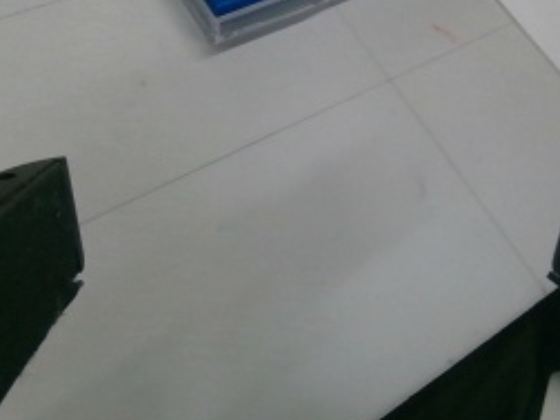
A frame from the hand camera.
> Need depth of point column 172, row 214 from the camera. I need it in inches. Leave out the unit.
6.8
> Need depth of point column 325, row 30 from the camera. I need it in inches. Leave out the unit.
8.4
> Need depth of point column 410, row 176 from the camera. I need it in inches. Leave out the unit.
7.6
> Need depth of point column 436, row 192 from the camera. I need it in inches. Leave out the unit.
7.5
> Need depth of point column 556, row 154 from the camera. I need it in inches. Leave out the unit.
8.2
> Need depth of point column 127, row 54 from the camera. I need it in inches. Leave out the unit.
7.6
